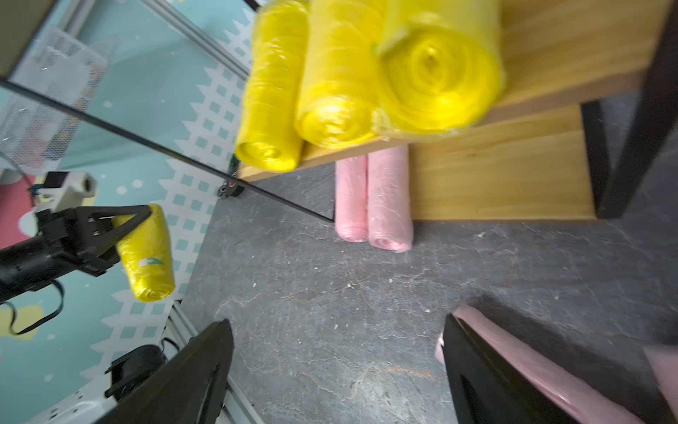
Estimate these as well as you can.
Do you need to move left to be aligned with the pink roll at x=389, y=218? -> No.
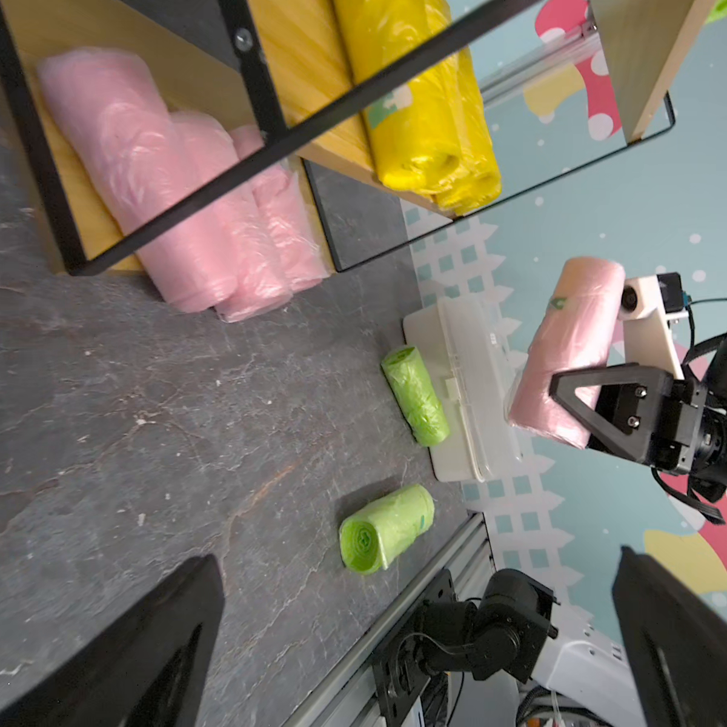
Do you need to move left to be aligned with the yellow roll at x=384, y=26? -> Yes.
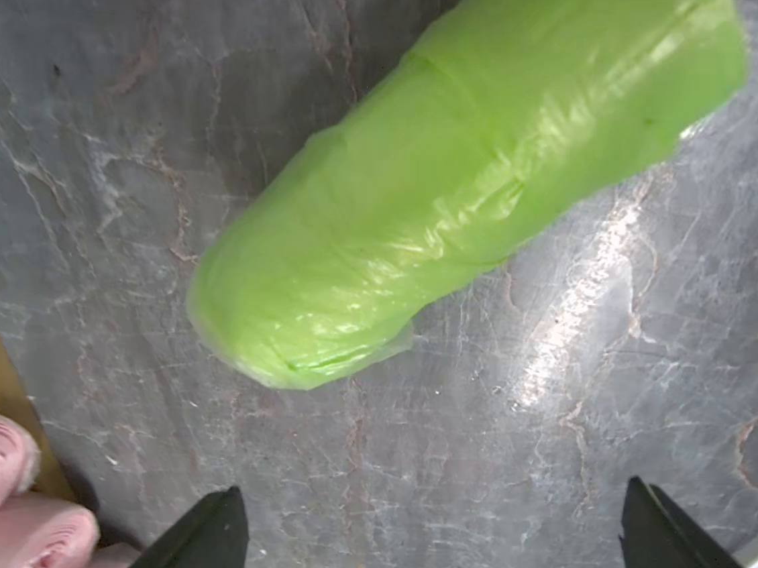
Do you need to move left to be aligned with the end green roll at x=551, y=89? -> No.
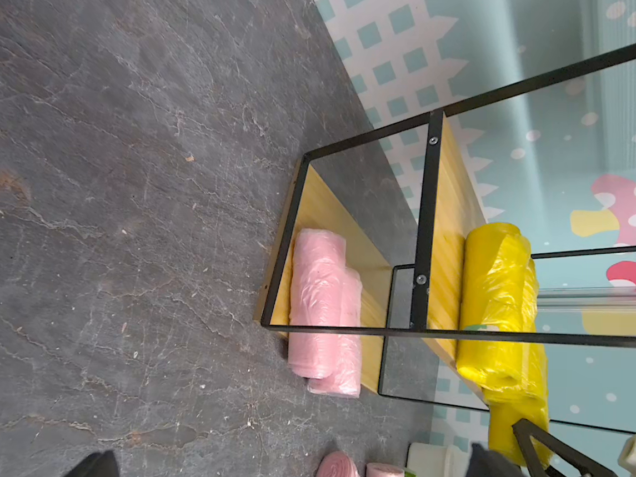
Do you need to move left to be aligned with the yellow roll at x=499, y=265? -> No.
